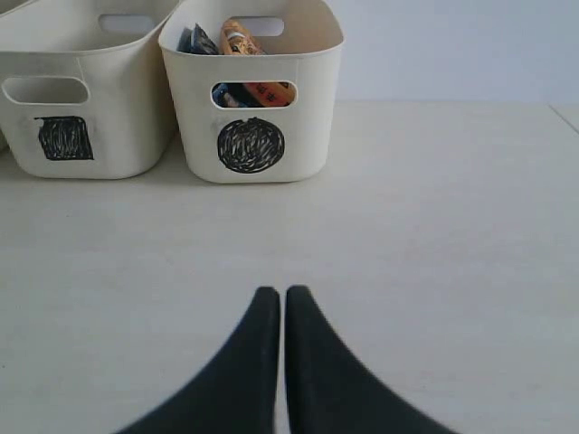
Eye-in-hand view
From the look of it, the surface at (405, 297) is 36 centimeters from the camera.
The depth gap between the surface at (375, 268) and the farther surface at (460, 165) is 14 centimeters.
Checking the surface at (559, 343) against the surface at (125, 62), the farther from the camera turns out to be the surface at (125, 62).
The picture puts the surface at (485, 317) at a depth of 34 centimeters.
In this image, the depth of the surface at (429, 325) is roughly 33 centimeters.
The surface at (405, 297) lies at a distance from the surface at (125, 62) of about 33 centimeters.
